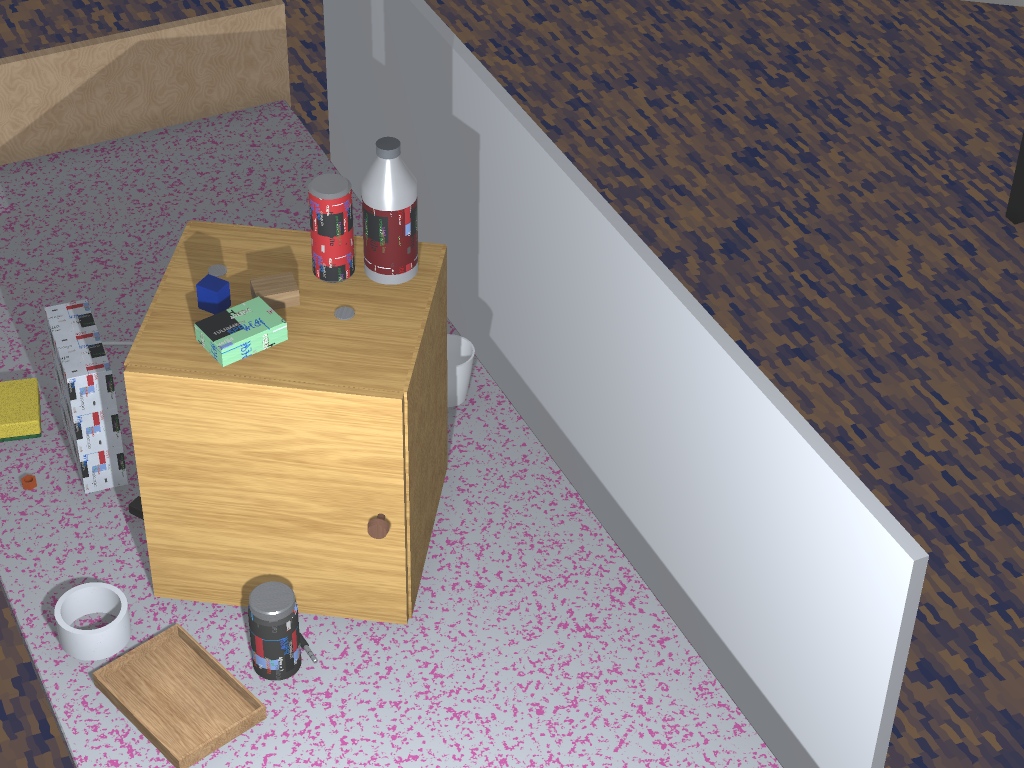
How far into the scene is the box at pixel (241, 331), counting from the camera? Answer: about 2.37 meters
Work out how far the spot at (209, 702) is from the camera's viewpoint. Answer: about 2.46 meters
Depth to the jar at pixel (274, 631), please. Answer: about 2.43 meters
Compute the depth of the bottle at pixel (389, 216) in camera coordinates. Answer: about 2.43 meters
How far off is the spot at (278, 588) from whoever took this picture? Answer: about 2.45 meters
